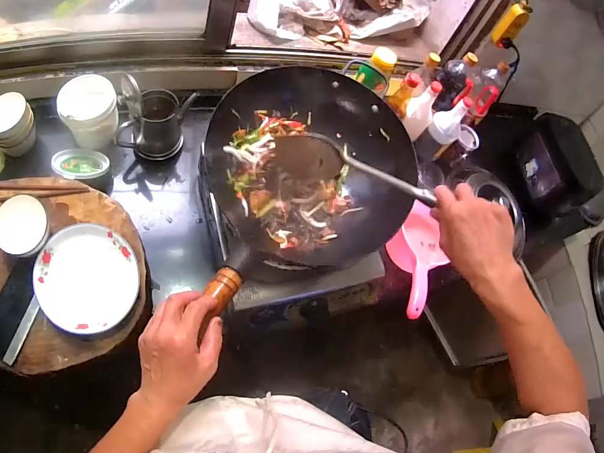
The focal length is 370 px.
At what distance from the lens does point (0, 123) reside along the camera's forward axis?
1.666ft

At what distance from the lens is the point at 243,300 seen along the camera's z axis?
1.868ft

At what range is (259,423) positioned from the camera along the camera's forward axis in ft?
1.232

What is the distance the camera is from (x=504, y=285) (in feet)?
1.102

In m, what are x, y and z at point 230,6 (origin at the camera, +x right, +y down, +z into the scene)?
(-0.137, -0.429, 0.614)

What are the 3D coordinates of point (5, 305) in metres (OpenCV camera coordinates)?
(-0.477, 0.153, 0.445)

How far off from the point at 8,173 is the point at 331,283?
33.36 inches

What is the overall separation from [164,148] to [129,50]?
0.231 metres

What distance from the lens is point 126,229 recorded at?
1.861 ft

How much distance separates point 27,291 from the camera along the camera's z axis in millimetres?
467

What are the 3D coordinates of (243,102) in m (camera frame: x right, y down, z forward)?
(-0.099, -0.209, 0.591)

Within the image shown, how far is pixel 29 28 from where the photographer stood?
0.592 meters

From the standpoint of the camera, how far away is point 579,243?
1.100 metres

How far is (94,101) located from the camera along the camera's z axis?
590 millimetres

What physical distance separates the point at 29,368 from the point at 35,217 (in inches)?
9.69

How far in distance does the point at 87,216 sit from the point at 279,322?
0.376 metres

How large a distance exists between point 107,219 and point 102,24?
54.6 centimetres
